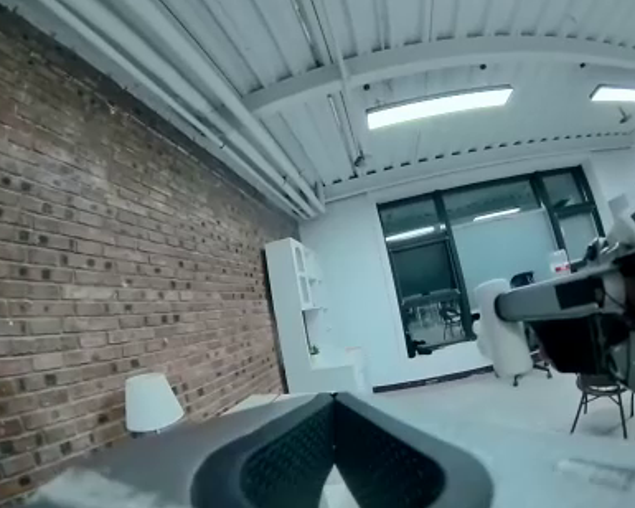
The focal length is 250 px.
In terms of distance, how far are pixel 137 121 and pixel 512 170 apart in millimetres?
4057

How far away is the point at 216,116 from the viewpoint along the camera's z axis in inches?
55.58

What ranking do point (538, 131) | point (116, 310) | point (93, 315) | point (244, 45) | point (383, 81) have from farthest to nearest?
point (538, 131)
point (383, 81)
point (244, 45)
point (116, 310)
point (93, 315)

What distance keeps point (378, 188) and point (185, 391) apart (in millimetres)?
2984

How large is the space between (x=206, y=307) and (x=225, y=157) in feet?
3.949

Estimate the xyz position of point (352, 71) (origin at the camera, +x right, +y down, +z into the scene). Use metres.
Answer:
(0.228, -1.243, 1.484)

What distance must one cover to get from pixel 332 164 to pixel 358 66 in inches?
54.20

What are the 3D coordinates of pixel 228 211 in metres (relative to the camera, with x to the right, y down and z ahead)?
(-0.686, -0.328, 1.856)

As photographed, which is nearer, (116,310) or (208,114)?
(116,310)

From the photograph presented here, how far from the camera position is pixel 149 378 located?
29.20 inches

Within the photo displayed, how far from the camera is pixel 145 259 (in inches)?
41.62

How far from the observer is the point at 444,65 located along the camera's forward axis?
1.387 m

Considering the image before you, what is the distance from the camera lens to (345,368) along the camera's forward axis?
72.17 inches

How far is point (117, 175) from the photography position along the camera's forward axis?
974 mm

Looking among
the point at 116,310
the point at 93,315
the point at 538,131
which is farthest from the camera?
the point at 538,131

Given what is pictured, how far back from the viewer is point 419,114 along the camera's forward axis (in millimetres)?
1656

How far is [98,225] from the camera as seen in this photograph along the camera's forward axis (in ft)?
2.773

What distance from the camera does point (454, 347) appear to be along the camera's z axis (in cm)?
267.6

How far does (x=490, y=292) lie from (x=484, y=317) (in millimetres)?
24

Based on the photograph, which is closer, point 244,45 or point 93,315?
point 93,315

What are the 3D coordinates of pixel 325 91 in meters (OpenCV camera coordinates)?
(0.054, -1.153, 1.600)

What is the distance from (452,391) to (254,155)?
9.834 feet

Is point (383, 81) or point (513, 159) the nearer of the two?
point (383, 81)
